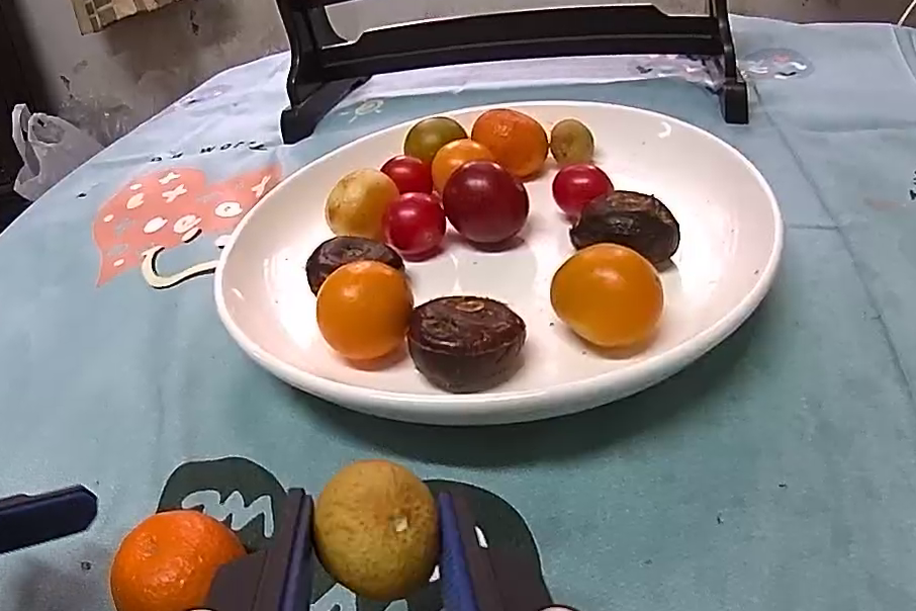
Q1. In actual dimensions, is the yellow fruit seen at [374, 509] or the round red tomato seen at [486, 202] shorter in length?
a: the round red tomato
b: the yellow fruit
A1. b

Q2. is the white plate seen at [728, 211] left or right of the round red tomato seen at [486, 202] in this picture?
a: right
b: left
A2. a

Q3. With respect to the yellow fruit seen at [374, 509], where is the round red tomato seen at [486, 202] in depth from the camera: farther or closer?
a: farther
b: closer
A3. a

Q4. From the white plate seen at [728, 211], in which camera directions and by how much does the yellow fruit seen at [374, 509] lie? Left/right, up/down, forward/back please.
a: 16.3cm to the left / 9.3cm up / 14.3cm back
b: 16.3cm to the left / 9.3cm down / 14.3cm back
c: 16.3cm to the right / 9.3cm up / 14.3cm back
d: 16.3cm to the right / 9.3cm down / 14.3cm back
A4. b

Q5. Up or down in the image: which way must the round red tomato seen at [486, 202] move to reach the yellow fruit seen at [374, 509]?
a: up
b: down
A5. b

